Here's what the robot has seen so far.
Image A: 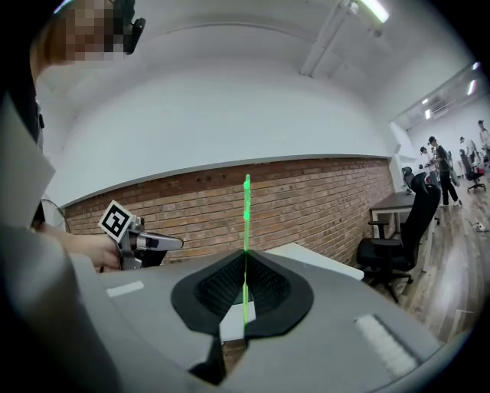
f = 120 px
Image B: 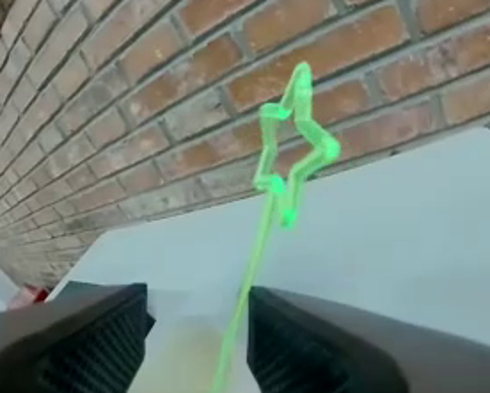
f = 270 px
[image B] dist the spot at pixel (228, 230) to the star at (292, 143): 16.3 centimeters.
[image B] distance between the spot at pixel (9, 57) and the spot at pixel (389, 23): 68.7 centimeters.
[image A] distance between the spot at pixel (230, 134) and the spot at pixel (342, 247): 149.1 centimeters.
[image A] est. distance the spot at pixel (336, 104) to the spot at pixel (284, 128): 115.2 centimeters.
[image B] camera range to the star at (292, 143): 37.0 centimeters.
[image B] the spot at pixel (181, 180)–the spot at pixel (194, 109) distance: 14.4 centimeters.
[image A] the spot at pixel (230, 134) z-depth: 78.3 centimeters.
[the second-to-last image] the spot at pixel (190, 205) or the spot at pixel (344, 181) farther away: The spot at pixel (344, 181).
